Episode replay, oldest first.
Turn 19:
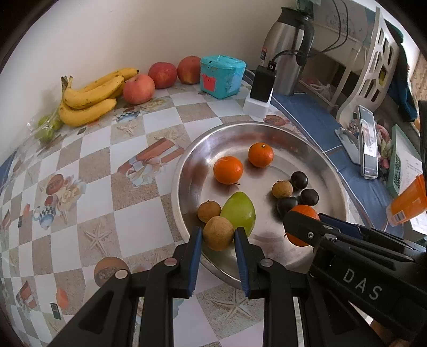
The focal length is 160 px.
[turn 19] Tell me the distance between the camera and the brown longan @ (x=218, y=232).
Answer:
0.118 meters.
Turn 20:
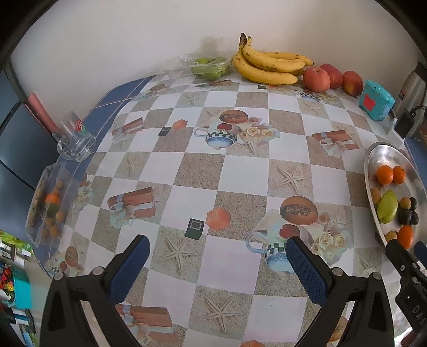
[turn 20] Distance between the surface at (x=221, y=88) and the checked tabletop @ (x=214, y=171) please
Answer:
0.236 meters.
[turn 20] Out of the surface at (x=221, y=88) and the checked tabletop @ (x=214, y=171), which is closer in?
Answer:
The checked tabletop @ (x=214, y=171).
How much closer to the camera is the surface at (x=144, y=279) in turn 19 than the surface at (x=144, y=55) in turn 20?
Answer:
0.340 meters.
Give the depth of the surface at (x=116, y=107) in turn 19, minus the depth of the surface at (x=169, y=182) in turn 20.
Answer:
0.056 meters.
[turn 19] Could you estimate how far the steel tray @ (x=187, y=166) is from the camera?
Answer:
0.189 meters.
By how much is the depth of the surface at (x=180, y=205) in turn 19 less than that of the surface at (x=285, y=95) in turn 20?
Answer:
0.139 meters.
